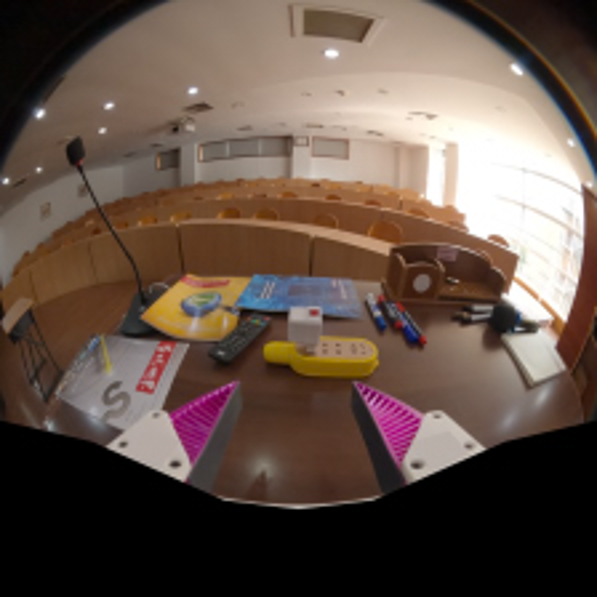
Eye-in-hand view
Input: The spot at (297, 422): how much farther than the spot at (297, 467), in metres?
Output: Roughly 0.06 m.
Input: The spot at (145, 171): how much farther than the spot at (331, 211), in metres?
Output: Roughly 2.90 m.
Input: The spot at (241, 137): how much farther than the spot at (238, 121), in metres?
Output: Roughly 1.77 m.
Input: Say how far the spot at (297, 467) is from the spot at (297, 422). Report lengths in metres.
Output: Roughly 0.07 m.
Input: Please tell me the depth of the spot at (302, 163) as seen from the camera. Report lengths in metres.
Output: Roughly 6.09 m.
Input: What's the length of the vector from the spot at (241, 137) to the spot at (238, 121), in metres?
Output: Roughly 2.08 m.
